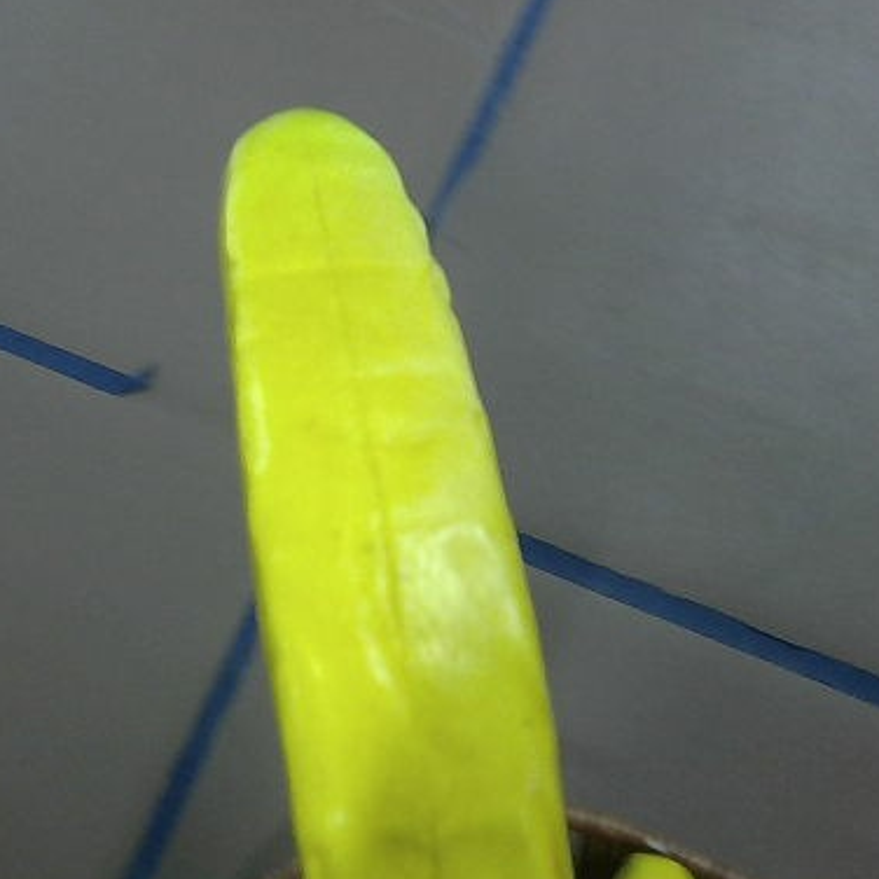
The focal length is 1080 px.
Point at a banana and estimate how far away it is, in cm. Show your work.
Pixel: (403, 651)
Edges: (255, 573), (512, 532)
Size in the image = √((512 - 255)² + (573 - 532)²) = 260 px
True size ≈ 3.2 cm
Depth = focal length × true size / size in the image = 1080 × 3.2 / 260 = 13.3 cm
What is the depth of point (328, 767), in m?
0.121
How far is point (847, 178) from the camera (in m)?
0.424
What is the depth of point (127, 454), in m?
0.438
